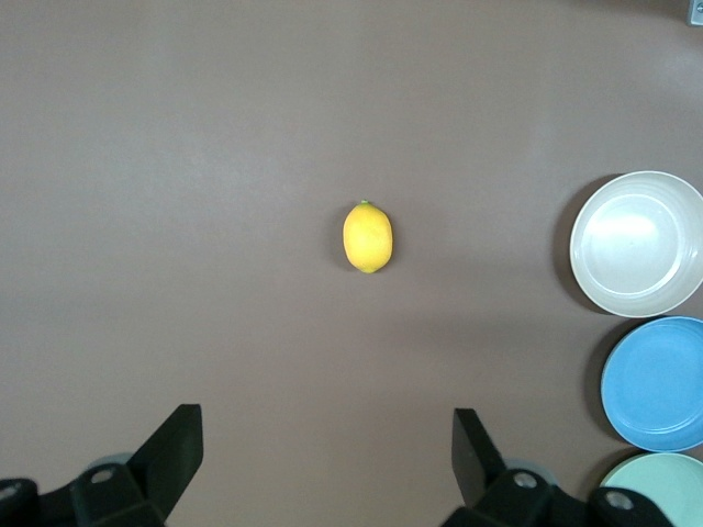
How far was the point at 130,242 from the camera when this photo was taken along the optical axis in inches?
22.65

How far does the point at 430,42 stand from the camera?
0.558 metres

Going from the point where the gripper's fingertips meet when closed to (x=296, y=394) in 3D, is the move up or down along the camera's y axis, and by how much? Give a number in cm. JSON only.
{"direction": "down", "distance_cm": 11.7}

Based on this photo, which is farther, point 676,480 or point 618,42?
point 676,480

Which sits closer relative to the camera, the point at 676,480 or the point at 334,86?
the point at 334,86

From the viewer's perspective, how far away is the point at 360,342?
23.52 inches

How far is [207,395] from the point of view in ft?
1.970

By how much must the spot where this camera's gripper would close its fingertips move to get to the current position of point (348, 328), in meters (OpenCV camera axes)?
(0.002, 0.022, 0.431)

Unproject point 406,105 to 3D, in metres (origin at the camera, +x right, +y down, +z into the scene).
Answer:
(0.069, -0.216, 0.566)

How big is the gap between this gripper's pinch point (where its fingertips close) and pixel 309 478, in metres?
0.517

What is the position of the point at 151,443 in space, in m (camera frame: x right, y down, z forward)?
(-0.058, 0.050, 0.120)

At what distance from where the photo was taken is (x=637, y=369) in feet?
1.980

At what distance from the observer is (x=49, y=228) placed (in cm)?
57.0

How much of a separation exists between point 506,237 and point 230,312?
0.396 m

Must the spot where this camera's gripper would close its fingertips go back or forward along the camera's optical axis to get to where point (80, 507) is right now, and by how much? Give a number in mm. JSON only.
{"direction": "back", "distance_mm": 71}

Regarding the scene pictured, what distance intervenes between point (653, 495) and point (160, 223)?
80.0 centimetres

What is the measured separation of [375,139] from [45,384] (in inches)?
22.50

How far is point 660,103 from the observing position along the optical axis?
22.52 inches

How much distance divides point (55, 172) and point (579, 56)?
0.717 m

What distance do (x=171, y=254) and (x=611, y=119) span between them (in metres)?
0.625

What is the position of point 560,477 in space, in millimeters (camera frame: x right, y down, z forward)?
(305, 310, 626)

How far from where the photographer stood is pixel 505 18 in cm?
55.7

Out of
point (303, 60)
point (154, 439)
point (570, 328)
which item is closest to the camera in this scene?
point (154, 439)

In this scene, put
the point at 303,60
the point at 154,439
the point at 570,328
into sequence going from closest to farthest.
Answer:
the point at 154,439, the point at 303,60, the point at 570,328

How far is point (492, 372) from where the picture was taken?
60.6 cm

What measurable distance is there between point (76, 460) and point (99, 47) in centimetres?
57.0

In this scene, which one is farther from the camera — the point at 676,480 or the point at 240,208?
the point at 676,480
